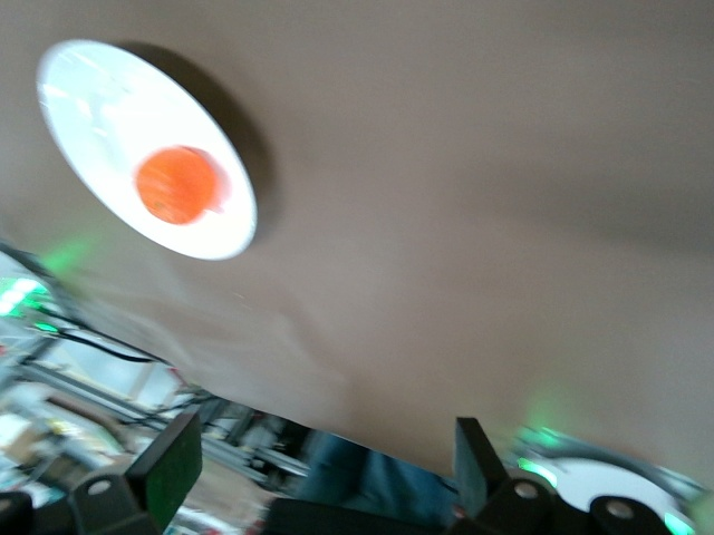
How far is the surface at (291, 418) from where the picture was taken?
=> Roughly 796 mm.
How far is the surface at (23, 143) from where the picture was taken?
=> Roughly 514 mm.
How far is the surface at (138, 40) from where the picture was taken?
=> Roughly 351 mm.
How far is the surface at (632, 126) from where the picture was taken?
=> Roughly 259 mm.
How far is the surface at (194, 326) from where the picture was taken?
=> Roughly 679 mm.
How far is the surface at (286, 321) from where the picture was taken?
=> Roughly 566 mm.
